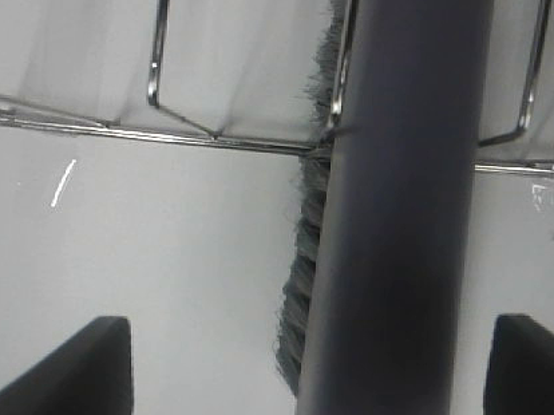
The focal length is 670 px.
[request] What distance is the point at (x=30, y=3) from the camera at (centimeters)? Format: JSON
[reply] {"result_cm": 24.5}
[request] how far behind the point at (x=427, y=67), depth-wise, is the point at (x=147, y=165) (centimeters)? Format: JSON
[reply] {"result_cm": 10.9}
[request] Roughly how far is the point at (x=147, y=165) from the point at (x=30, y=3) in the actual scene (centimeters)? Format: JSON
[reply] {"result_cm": 7.1}
